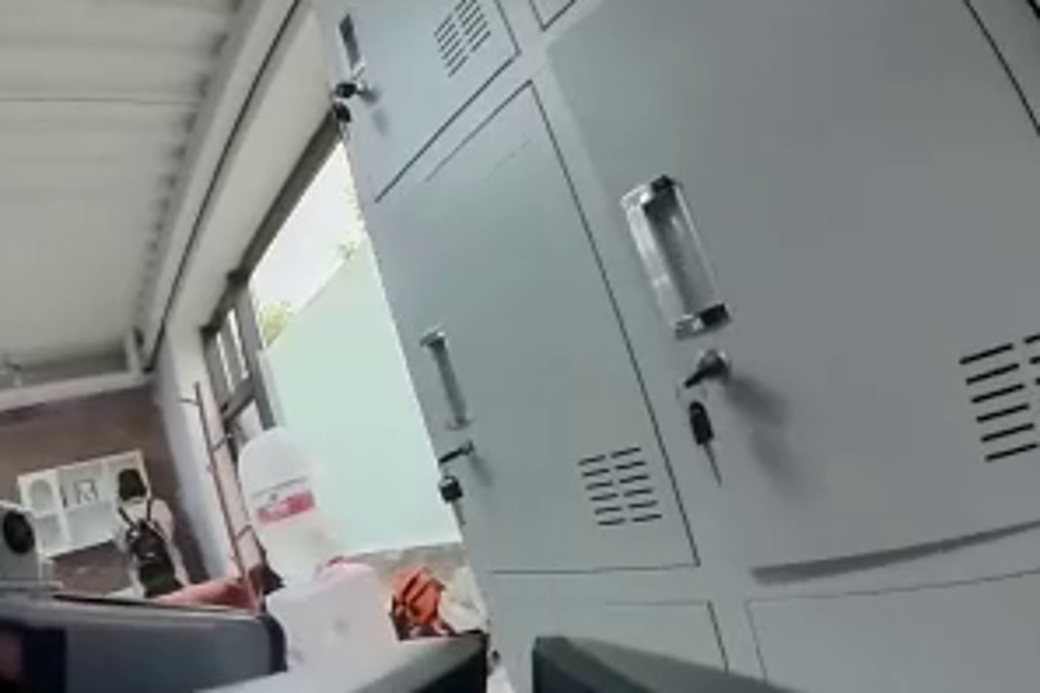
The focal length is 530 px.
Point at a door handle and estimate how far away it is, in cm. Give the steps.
Position in the image: (677, 253)
Endpoints: (645, 184), (702, 335)
Apparent span = √((702 - 645)² + (335 - 184)²) = 161 px
Physical span ≈ 11.1 cm
Distance = focal length × physical span / apparent span = 530 × 11.1 / 161 = 36.5 cm
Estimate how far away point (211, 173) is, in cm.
247.4
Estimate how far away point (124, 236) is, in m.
2.909
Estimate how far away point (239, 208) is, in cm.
273.4
